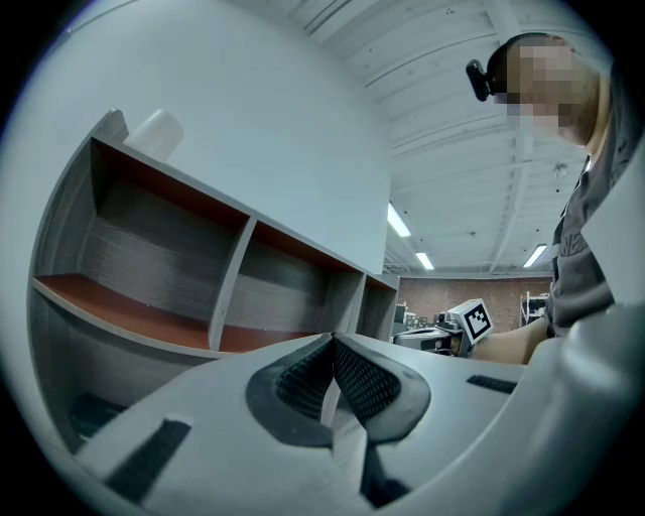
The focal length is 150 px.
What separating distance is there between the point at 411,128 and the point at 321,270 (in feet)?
5.871

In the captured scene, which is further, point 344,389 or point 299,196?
point 299,196

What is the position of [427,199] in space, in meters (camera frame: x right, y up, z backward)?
(1.629, 0.936, -2.054)

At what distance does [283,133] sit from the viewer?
1.325 ft

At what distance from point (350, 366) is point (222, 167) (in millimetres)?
441

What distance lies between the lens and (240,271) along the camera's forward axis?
0.322 metres

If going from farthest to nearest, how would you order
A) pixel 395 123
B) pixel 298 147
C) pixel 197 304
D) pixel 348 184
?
pixel 395 123 > pixel 348 184 > pixel 298 147 > pixel 197 304

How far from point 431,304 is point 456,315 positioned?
557.6 centimetres

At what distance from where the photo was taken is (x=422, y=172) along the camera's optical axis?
164.4cm

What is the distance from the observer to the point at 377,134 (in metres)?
0.883

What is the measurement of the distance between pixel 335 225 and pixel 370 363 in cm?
50.5

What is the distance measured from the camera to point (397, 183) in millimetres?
1976

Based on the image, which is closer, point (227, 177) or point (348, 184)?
point (227, 177)

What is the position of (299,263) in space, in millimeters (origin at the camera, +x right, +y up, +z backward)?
(-72, -16, -433)

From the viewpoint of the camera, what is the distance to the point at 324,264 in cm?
42.6

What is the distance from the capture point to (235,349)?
0.202 m

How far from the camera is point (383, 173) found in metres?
0.868
